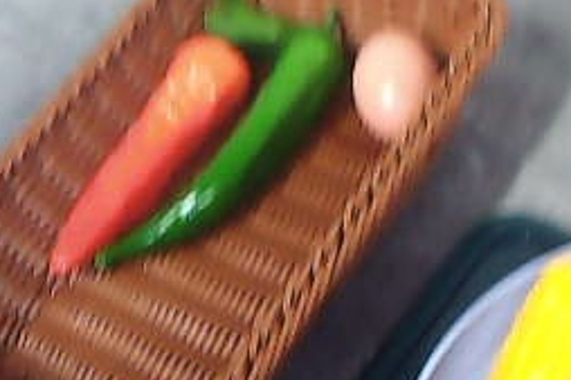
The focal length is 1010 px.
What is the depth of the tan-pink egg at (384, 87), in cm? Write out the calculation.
True span ~ 4.8 cm
Edges: (367, 123), (410, 37)
Apparent span = sqrt((410 - 367)**2 + (123 - 37)**2) = 96 px
Depth = focal length * true span / apparent span = 1010 * 4.8 / 96 = 50.5 cm
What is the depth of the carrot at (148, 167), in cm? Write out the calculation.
True span ~ 13.2 cm
Edges: (85, 262), (231, 43)
Apparent span = sqrt((231 - 85)**2 + (262 - 43)**2) = 263 px
Depth = focal length * true span / apparent span = 1010 * 13.2 / 263 = 50.7 cm
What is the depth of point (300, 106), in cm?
49.8
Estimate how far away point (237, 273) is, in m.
0.486
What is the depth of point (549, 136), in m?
0.501
